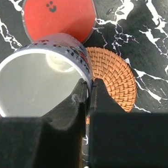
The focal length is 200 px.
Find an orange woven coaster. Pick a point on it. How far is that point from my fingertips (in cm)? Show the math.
Where the fingertips would meet: pixel (91, 83), depth: about 14.9 cm
Orange woven coaster: pixel (115, 78), depth: about 22.6 cm
Ahead = object depth - fingertip depth = 22.6 - 14.9 = 7.7 cm
Right of the fingertips: about 2.4 cm
Down from the fingertips: about 0.4 cm
Distance = sqrt(ahead^2 + right^2 + down^2) = sqrt(7.7^2 + 2.4^2 + 0.4^2) = 8.1 cm
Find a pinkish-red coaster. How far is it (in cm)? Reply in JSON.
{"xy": [58, 9], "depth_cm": 22.2}
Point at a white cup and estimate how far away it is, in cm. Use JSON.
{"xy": [35, 85], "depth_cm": 17.2}
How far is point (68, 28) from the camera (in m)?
0.23
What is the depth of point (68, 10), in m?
0.22
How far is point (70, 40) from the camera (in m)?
0.16
